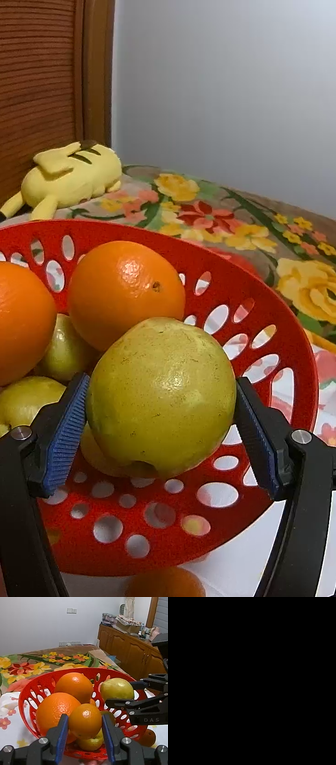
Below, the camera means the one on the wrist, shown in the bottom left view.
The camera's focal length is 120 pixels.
**Farther one, pixel (78, 694) or the wooden cabinet near (130, 653)?**
The wooden cabinet near (130, 653) is farther.

**Can you estimate how far the wooden cabinet near (130, 653) is from pixel (97, 725)? Report lengths in feet.**
The distance is about 5.6 feet.

**How far into the scene is pixel (48, 644), counting from the camera? Report lengths in feet.**
About 6.5 feet from the camera.

**Is the camera closer to pixel (139, 607) than to pixel (97, 725)? True or false?**
false

**For this image, determine the depth of pixel (33, 597). Report lengths in feet.**
That's 4.6 feet.

